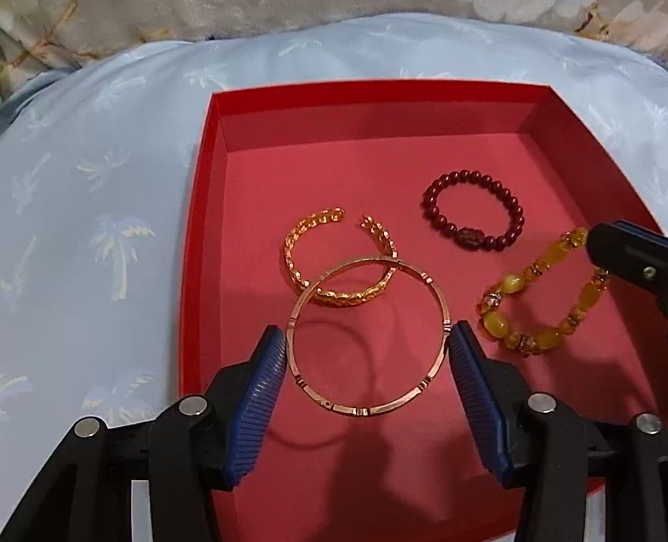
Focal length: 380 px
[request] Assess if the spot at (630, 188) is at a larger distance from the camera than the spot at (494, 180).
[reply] no
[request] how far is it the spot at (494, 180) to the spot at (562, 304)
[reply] about 9.6 cm
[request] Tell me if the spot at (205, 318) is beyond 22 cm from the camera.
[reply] no
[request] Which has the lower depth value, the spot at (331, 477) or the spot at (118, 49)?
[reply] the spot at (331, 477)
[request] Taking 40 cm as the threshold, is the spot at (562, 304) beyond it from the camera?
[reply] no
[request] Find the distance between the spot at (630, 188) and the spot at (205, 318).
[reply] about 23.7 cm
